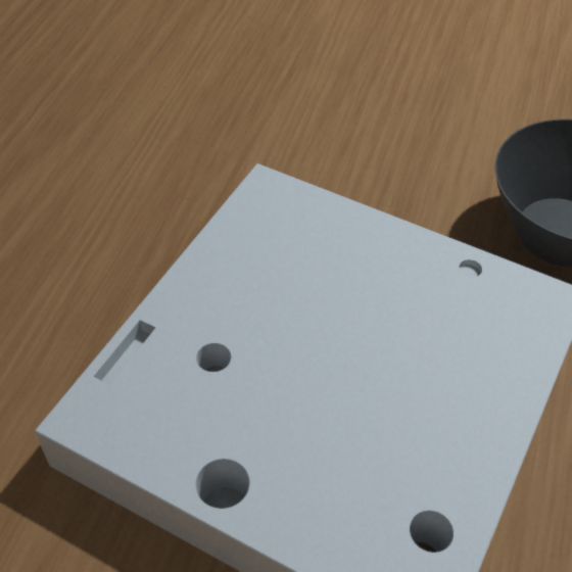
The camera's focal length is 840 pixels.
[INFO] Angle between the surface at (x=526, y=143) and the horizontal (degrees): 67
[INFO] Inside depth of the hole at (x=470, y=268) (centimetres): 0.4
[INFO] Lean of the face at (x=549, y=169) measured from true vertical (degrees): 29
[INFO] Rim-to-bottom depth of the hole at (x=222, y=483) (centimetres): 2.9
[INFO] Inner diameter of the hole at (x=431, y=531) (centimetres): 1.8
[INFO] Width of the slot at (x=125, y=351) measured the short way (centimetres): 1.0
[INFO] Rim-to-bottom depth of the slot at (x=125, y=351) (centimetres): 0.9
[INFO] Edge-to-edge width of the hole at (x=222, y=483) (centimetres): 2.3
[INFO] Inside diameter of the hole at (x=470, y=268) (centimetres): 1.2
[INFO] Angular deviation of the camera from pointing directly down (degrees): 39
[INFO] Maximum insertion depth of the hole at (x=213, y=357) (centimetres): 2.0
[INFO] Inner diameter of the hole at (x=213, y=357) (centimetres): 1.7
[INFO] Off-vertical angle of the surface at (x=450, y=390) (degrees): 90
